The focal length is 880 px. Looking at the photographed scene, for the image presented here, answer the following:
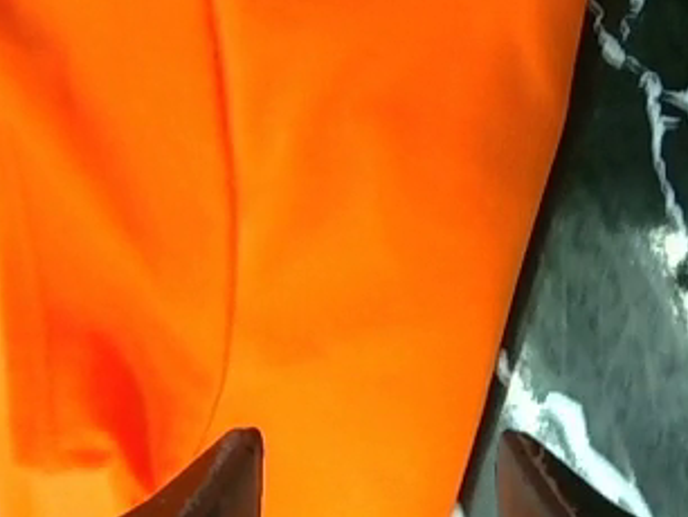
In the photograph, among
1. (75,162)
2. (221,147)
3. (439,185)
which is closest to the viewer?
(439,185)

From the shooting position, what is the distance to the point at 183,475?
120 millimetres

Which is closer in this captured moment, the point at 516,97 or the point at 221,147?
the point at 516,97

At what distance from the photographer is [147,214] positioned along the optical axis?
221 millimetres

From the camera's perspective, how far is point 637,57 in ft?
0.494

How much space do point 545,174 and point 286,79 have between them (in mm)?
56

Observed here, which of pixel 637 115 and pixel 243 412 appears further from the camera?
pixel 243 412

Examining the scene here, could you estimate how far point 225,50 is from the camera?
19.0cm

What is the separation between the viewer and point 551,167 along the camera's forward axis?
0.169 meters

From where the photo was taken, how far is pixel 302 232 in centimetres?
19.7

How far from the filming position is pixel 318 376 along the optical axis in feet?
0.705

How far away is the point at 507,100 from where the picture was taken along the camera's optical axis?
159 millimetres

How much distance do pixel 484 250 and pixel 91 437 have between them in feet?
0.461

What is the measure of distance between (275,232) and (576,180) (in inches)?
2.74

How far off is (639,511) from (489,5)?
0.363ft

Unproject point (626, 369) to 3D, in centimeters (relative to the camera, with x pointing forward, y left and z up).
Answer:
(17.5, -5.7, -2.3)

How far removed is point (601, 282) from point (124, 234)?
120mm

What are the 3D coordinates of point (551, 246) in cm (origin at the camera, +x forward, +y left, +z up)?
(17.5, -4.2, 0.2)

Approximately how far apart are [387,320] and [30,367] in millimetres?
122

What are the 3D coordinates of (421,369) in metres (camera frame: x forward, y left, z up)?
(0.196, -0.017, -0.025)

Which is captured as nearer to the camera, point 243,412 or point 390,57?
point 390,57

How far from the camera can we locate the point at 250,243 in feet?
0.681

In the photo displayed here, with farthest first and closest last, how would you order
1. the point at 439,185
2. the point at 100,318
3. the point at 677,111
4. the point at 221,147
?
the point at 100,318
the point at 221,147
the point at 439,185
the point at 677,111
